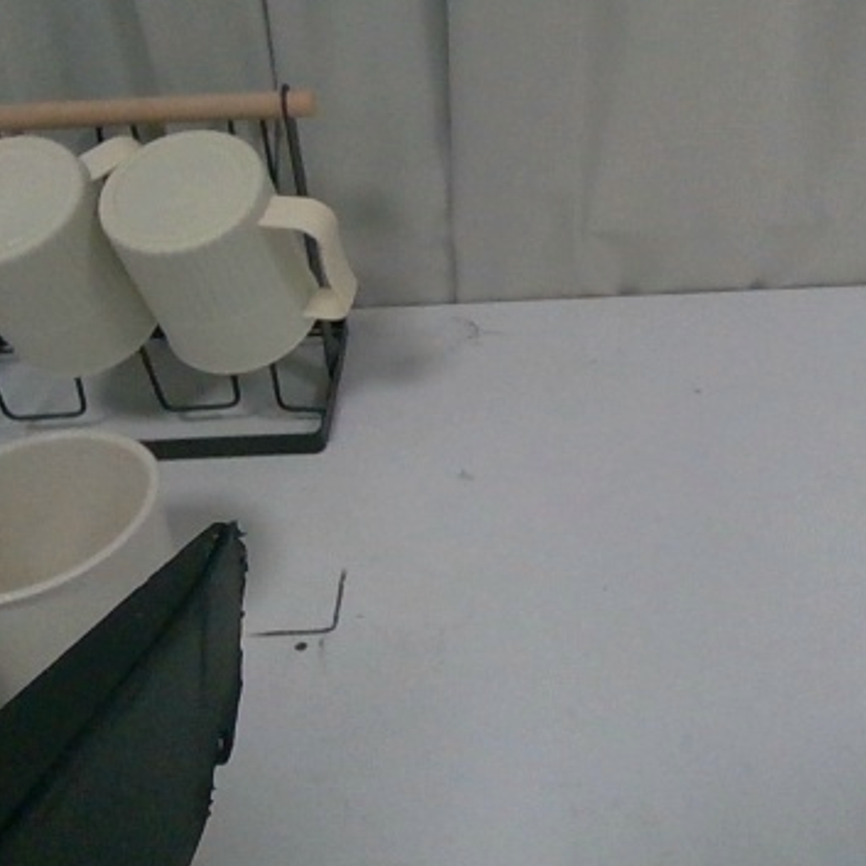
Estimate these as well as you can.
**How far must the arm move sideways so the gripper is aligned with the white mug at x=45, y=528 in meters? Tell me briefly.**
Maybe 0.208 m left.

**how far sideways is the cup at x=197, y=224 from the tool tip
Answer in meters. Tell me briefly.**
Roughly 0.150 m left.

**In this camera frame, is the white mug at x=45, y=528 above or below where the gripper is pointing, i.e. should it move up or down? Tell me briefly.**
I'd say down.

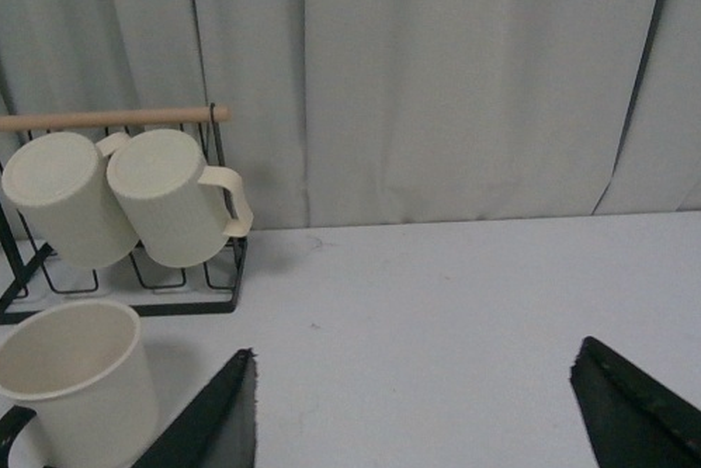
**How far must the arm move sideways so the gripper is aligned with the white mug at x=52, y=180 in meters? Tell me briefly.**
Maybe 0.230 m left.

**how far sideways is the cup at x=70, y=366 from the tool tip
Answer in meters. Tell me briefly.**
Roughly 0.208 m left.

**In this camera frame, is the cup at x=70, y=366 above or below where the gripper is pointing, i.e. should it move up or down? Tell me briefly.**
I'd say down.

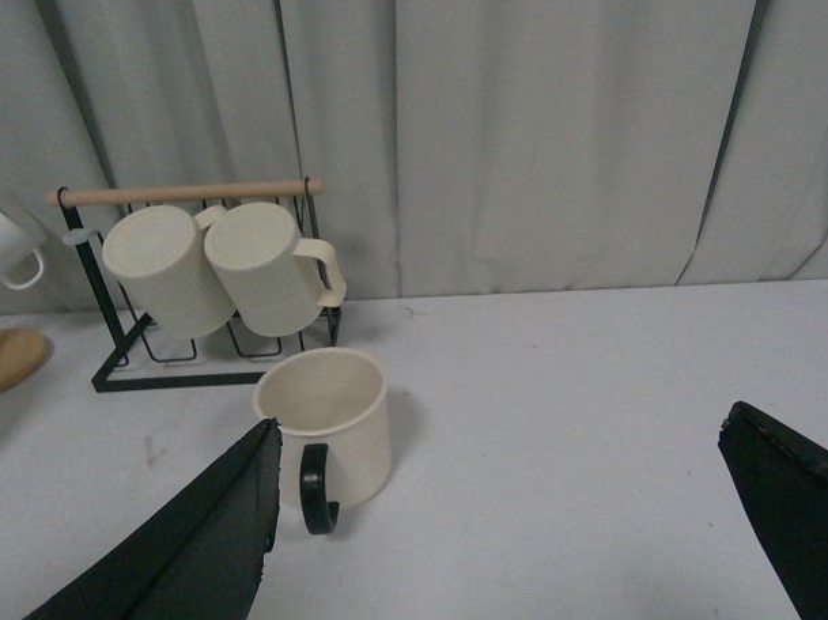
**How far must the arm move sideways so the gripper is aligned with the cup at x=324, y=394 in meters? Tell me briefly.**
Maybe 0.099 m left.

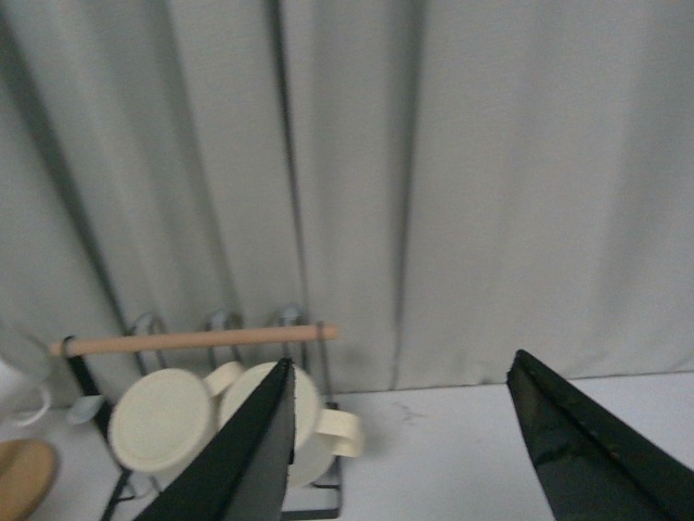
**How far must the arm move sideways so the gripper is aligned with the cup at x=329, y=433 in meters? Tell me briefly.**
Maybe 0.022 m left.

